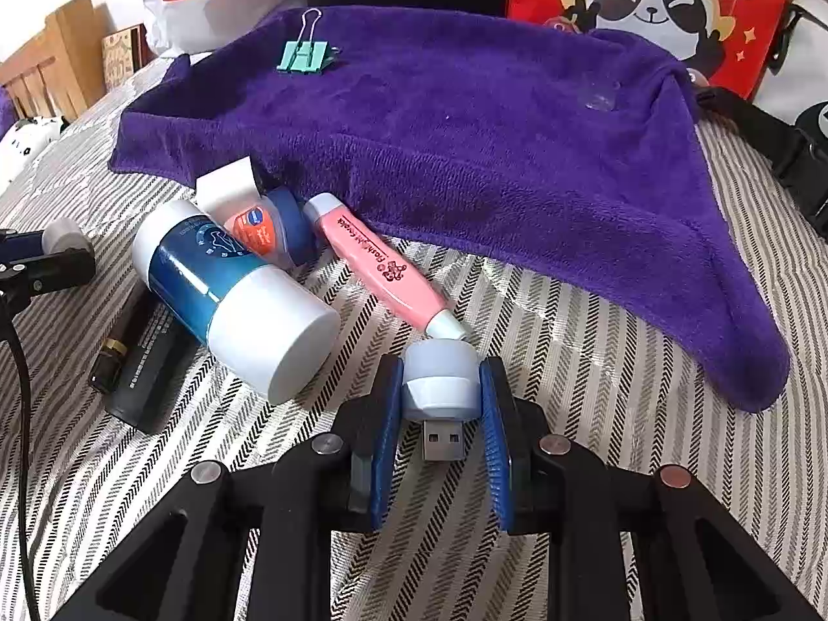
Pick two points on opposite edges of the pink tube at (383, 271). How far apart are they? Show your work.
Physical size ≈ 1.7 cm
Endpoints: (368, 288), (400, 254)
Size in pixels = sqrt((400 - 368)^2 + (288 - 254)^2) = 47 px
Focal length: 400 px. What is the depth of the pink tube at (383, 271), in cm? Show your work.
Distance = focal length * physical size / size in pixels = 400 * 1.7 / 47 = 14.5 cm
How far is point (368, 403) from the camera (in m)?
0.09
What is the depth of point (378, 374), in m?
0.10
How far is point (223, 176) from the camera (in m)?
0.15
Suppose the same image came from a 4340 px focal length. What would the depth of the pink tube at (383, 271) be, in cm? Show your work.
Distance = focal length * physical size / size in pixels = 4340 * 1.7 / 47 = 157.0 cm
